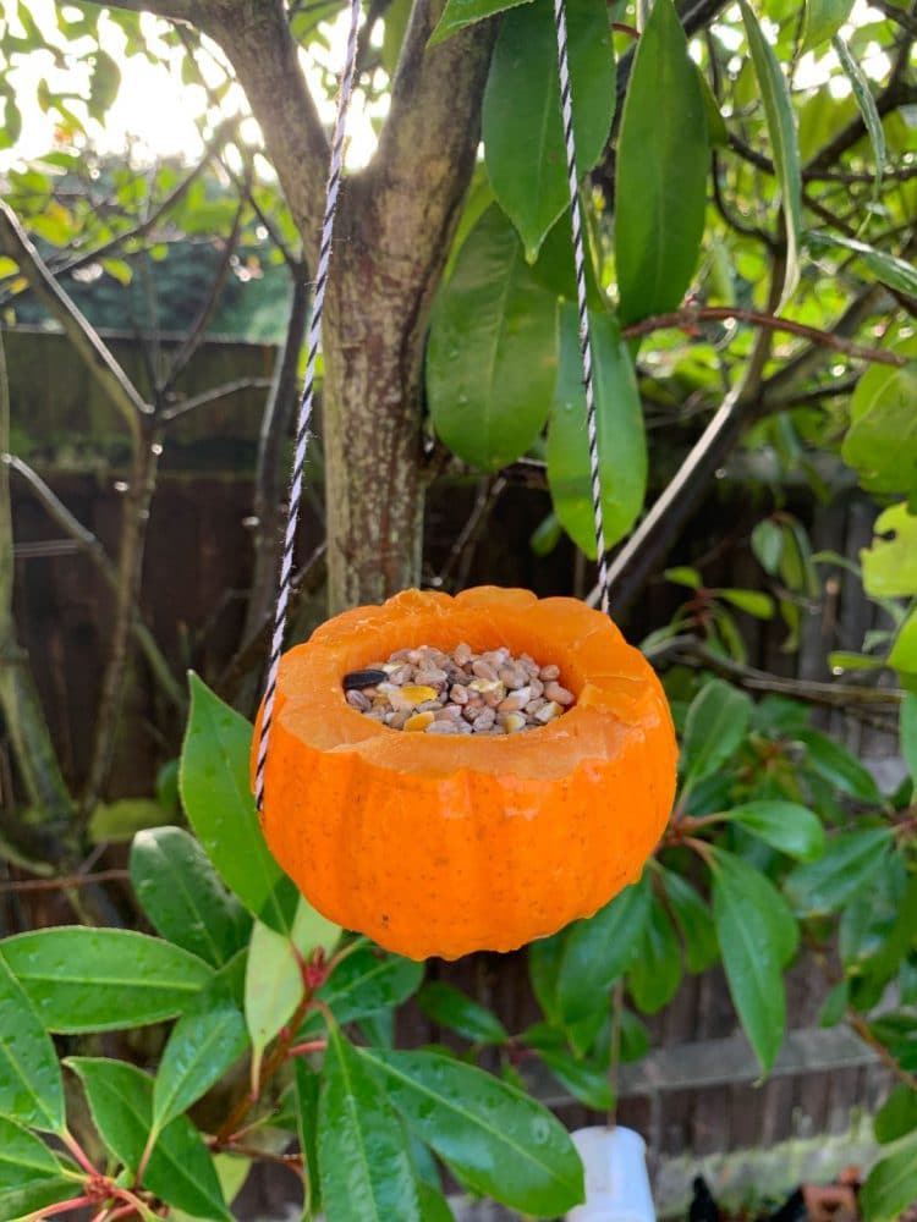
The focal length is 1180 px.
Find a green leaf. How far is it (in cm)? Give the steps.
Pixel: (490, 350)
Edge pixels: (488, 469), (495, 205)
Size in the image = sqrt((495 - 488)^2 + (469 - 205)^2) = 264 px
True size ≈ 9.0 cm
Depth = focal length * true size / size in the image = 1180 * 9.0 / 264 = 40.2 cm
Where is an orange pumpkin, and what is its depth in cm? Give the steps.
Pixel: (468, 792)
Edge pixels: (263, 814), (674, 748)
Size in the image = sqrt((674 - 263)^2 + (814 - 748)^2) = 416 px
True size ≈ 11.2 cm
Depth = focal length * true size / size in the image = 1180 * 11.2 / 416 = 31.8 cm
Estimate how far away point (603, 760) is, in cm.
31.2
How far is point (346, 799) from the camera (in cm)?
31.1
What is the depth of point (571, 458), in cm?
41.0
